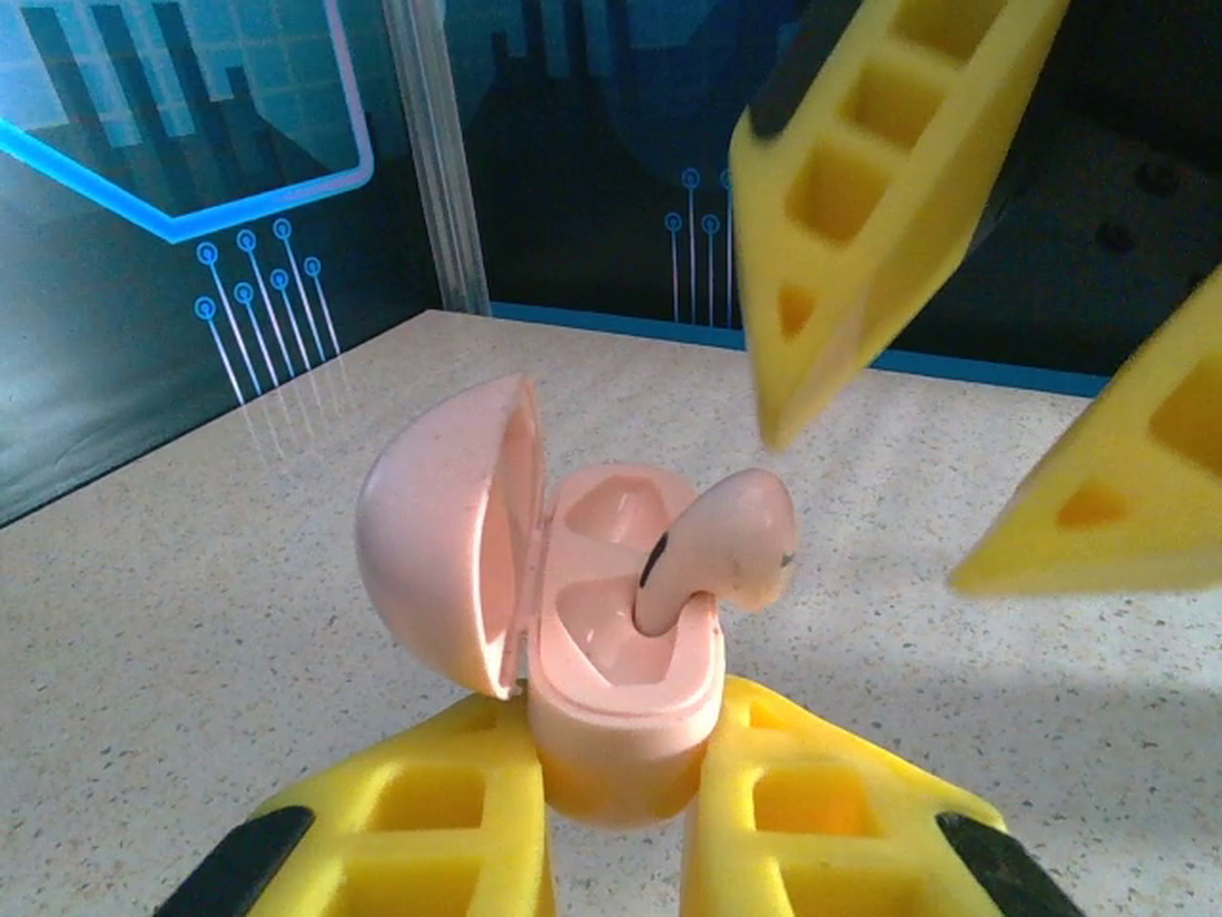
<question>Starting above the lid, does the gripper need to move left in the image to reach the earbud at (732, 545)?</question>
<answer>No</answer>
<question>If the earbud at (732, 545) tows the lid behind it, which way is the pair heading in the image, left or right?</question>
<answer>Right</answer>
